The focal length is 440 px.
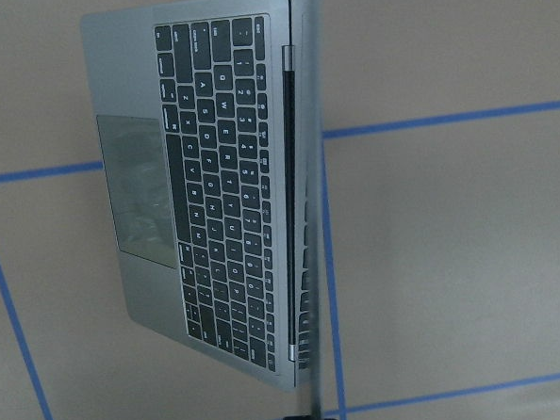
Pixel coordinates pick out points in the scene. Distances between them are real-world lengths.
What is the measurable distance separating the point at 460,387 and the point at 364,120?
387mm

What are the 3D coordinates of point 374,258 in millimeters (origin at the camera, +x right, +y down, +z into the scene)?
(115, 59, 532)

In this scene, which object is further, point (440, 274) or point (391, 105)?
point (440, 274)

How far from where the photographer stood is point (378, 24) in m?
0.455

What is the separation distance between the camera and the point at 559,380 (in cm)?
58.4

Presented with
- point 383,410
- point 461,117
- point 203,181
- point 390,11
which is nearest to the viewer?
point 203,181

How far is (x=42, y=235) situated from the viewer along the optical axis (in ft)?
1.629

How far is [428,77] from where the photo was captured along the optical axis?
473 millimetres

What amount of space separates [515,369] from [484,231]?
203 millimetres

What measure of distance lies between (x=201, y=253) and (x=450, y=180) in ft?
1.014

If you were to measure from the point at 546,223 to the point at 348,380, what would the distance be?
1.030ft

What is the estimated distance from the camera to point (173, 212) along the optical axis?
0.356 m

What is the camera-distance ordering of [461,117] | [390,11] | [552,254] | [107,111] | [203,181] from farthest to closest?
1. [552,254]
2. [461,117]
3. [390,11]
4. [107,111]
5. [203,181]

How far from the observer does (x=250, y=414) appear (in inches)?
23.04

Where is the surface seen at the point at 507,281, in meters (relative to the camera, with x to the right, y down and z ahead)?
(0.281, 0.088, 0.540)

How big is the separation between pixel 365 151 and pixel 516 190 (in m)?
0.184

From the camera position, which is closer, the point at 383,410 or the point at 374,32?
the point at 374,32

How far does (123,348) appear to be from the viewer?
0.548 m

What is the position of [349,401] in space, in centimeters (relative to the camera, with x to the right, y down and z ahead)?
(9.3, 25.7, 58.7)

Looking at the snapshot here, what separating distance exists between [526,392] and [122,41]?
0.635 metres

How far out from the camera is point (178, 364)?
22.15 inches

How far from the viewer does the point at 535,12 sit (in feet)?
1.494
